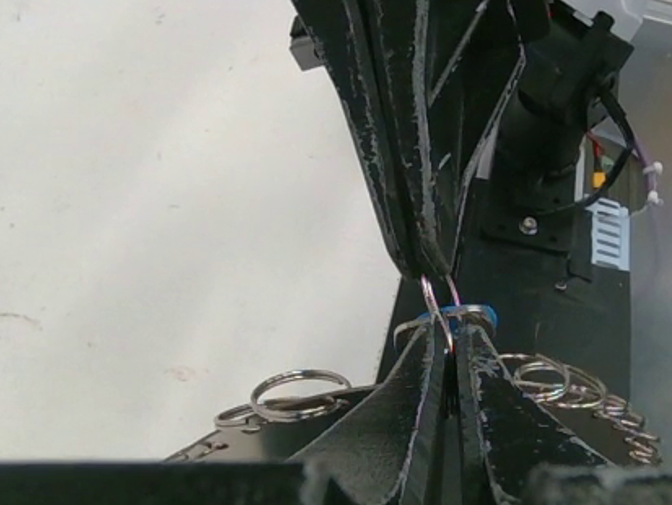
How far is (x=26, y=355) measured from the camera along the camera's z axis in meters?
0.447

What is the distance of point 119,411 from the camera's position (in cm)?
42.7

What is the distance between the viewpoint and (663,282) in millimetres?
496

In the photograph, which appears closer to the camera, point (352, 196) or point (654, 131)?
point (352, 196)

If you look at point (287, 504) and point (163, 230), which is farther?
point (163, 230)

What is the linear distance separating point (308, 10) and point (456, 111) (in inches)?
1.66

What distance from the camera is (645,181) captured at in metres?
0.555

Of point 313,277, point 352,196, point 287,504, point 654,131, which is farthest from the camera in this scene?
point 654,131

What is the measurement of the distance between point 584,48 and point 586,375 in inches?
8.65

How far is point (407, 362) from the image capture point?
0.118m

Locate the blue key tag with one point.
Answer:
(490, 320)

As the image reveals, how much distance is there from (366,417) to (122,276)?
16.28 inches

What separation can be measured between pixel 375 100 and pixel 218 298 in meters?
0.345

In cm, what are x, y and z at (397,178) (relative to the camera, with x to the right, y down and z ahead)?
(1.3, -1.5, 14.5)

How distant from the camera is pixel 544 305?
1.569 feet

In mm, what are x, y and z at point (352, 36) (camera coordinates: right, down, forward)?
(4, -44, 145)

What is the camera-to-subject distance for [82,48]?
616 millimetres

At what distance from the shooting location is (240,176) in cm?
53.9
